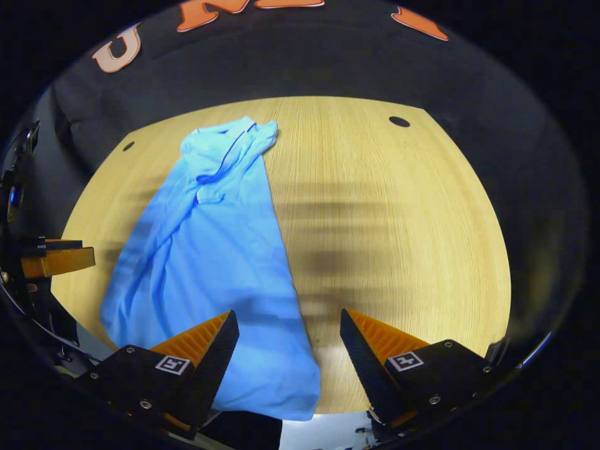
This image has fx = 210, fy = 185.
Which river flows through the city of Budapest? The Danube flows through the city of Budapest.
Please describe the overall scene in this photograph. A blue garment with a collar lies on a light wood-grain table, viewed through a wide-angle lens. Two black and orange gripper fingers extend into view from the bottom. A dark backdrop bearing large letters stands behind the table.
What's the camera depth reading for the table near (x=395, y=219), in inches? 9.8 inches
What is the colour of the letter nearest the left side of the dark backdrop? Pale pinkish-beige
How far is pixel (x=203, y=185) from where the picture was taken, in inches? 10.9 inches
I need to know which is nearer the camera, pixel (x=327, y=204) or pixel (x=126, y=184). Pixel (x=327, y=204)
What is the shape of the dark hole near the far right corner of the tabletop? The hole is round, appearing as an oval from this angle.
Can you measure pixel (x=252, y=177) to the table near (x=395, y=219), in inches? 8.7 inches
